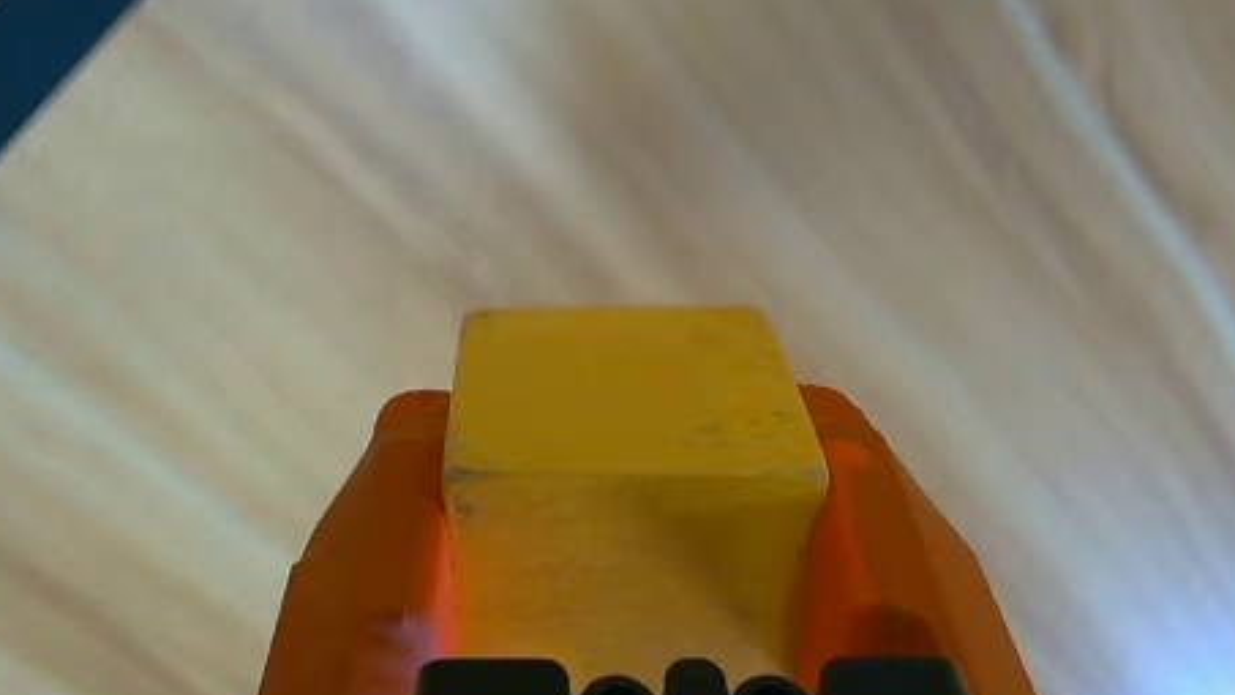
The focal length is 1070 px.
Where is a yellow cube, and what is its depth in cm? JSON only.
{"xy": [633, 467], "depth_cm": 12.0}
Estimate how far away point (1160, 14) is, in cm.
19.3
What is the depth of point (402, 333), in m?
0.24
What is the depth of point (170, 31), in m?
0.20
